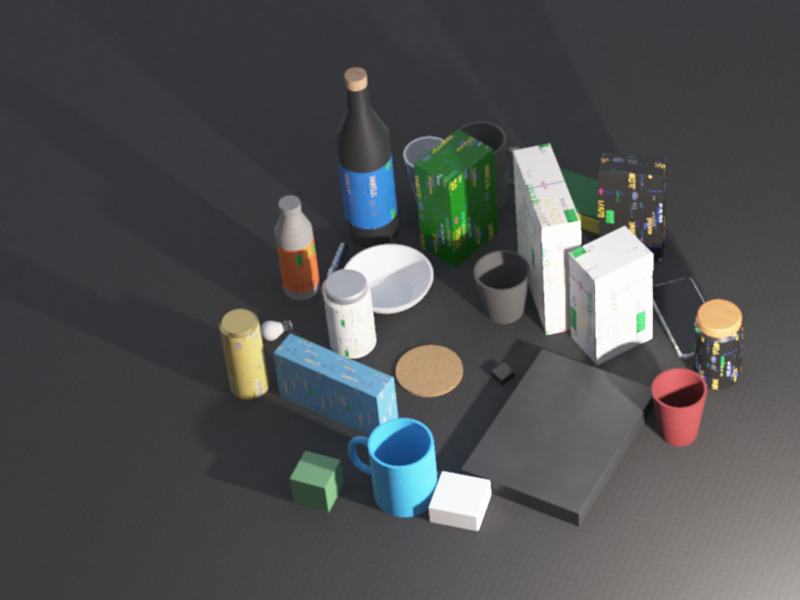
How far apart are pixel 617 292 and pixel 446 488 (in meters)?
0.357

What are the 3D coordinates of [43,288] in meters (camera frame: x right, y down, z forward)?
(-0.518, -0.017, 3.461)

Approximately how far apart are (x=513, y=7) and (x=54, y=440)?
1091mm

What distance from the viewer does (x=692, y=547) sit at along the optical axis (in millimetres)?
3051

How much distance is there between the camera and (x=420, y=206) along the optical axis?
3397mm

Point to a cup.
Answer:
(679, 405)

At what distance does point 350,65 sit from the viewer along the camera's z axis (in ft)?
12.321

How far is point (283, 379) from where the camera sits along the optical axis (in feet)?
10.652

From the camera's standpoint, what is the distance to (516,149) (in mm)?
3452

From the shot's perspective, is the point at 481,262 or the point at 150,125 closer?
the point at 481,262

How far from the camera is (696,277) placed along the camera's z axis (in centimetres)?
338.2

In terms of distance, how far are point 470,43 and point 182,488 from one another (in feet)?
3.186

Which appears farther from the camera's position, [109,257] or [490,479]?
[109,257]

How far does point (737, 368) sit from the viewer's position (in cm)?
321.3

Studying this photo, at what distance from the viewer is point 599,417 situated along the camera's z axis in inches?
125.07

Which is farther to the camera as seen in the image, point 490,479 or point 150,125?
point 150,125

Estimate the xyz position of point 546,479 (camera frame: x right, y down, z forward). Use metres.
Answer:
(0.191, 0.234, 3.110)

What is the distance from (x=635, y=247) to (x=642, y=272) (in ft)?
0.116
